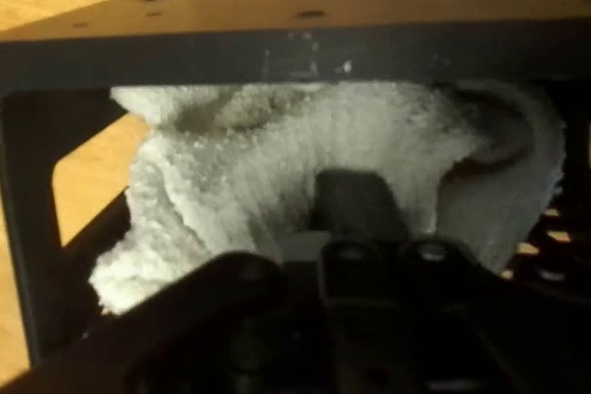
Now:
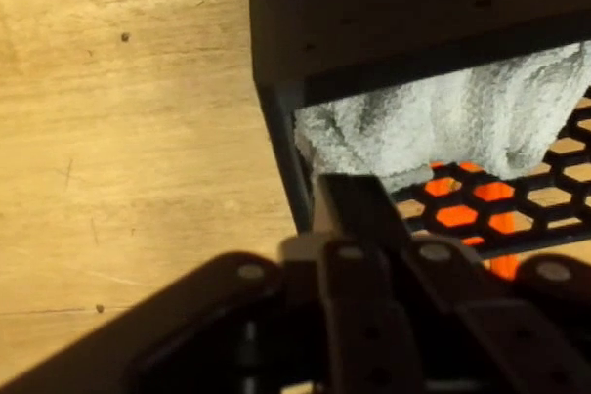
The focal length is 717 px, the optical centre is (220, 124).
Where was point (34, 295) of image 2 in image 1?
out of view
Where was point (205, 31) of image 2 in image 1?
hidden
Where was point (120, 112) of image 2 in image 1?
out of view
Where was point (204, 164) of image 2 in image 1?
hidden
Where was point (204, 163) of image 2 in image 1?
hidden
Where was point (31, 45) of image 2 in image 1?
out of view
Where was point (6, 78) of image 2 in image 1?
out of view
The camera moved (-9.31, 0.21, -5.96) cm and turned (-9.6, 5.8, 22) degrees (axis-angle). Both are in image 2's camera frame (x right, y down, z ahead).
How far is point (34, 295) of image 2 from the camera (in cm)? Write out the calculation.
Match in image 1: out of view, so can't triangulate
Estimated depth ≈ 41.5 cm
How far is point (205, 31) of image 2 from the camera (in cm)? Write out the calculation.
Match in image 1: hidden, so can't triangulate
Estimated depth ≈ 33.4 cm
